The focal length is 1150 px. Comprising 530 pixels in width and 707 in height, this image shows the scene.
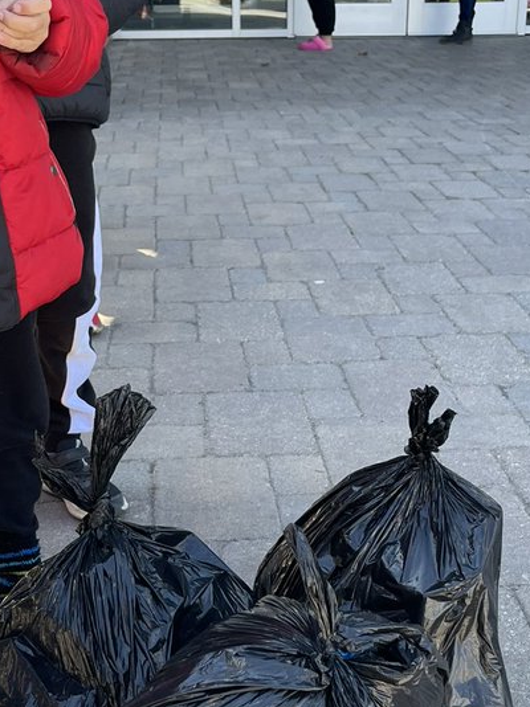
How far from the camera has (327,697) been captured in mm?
1629

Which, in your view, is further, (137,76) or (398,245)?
(137,76)

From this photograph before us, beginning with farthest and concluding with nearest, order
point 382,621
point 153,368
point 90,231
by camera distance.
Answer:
point 153,368 → point 90,231 → point 382,621

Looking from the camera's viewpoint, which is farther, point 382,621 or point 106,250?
point 106,250

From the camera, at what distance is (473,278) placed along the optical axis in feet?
17.2

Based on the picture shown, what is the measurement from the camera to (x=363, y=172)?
7.35m

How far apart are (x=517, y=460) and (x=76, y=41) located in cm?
197

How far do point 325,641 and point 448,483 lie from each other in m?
0.57

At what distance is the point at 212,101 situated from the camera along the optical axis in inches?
395

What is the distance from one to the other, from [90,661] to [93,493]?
1.00 ft

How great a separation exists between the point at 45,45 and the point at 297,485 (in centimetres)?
160

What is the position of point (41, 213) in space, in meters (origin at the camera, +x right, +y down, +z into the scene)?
(-0.44, -0.27, 2.31)

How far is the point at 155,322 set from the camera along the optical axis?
15.6 feet

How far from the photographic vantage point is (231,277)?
532 centimetres

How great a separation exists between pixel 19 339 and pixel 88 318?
0.91 m

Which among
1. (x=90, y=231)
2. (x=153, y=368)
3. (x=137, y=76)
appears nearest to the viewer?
(x=90, y=231)

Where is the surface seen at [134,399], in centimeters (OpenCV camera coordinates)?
(-24, 8, 209)

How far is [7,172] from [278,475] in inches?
57.5

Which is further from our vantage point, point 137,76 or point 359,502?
point 137,76

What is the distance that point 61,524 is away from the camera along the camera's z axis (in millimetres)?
3167

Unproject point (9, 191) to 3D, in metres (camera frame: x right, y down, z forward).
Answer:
(-0.49, -0.31, 2.23)

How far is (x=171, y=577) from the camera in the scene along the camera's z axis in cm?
206

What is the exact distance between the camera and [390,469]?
85.7 inches
